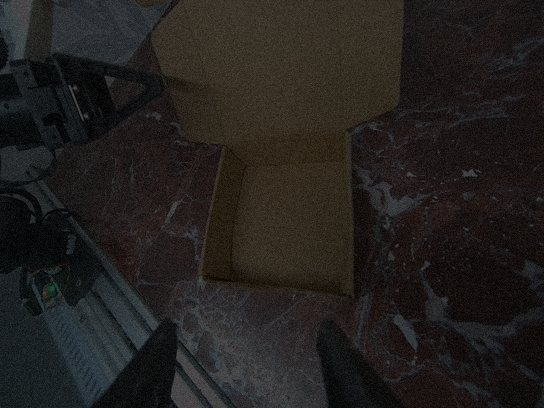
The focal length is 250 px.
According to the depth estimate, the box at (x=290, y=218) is 30.3 centimeters from the camera.
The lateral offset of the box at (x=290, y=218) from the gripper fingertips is 6.0 centimeters to the right.
